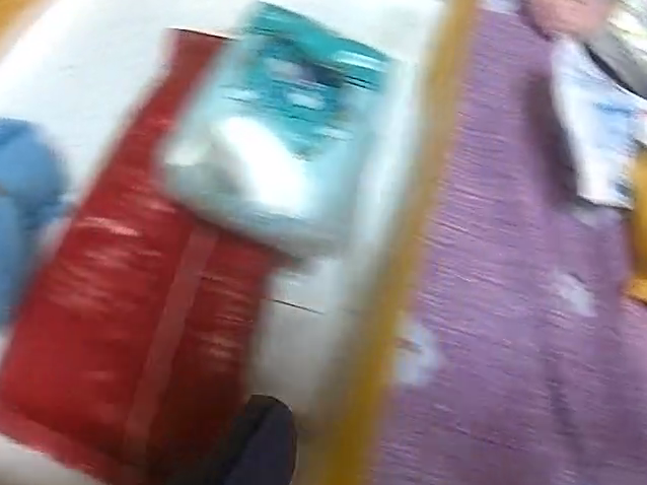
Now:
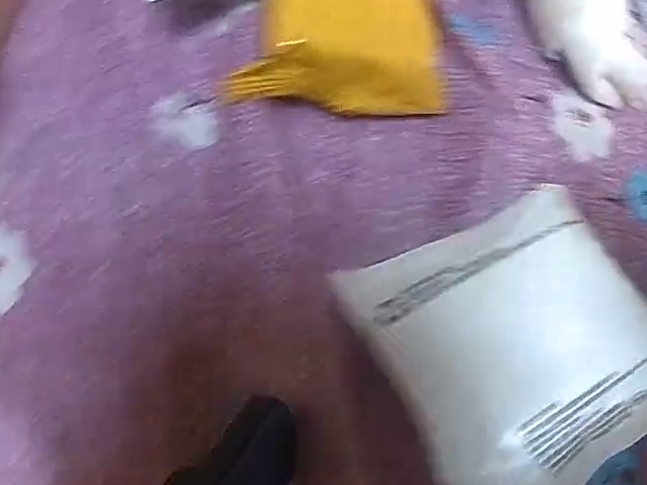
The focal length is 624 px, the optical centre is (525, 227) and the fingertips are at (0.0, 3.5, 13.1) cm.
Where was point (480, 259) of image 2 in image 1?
out of view
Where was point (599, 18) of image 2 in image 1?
out of view
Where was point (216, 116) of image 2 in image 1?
[595, 296]
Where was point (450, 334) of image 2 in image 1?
out of view
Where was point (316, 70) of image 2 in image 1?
out of view
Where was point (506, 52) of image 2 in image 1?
out of view
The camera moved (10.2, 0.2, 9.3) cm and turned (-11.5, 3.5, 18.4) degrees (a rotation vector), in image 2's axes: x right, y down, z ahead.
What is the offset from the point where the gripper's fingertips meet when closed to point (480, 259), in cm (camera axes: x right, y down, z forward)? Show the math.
Same point in image 1: out of view, so can't triangulate
Estimated depth ≈ 15.7 cm
Right of the camera = (x - centre x) · depth / focal length = (480 - 525) · 15.7 / 624 = -1.1 cm
Down from the camera = (y - centre y) · depth / focal length = (259 - 227) · 15.7 / 624 = 0.8 cm
Offset = (right, down, depth) - fingertips = (-1.1, 0.8, 15.7) - (0.0, 3.5, 13.1) = (-1.1, -2.7, 2.6) cm
Between the fingers? no
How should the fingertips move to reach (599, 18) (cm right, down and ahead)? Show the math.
Same point in image 1: out of view, so can't triangulate
Estimated depth ≈ 19.9 cm
Right of the camera ≈ 2.5 cm
Down from the camera ≈ -7.0 cm
Offset = (right, down, depth) - fingertips = (2.5, -7.0, 19.9) - (0.0, 3.5, 13.1) = (2.5, -10.5, 6.8) cm
Between the fingers? no
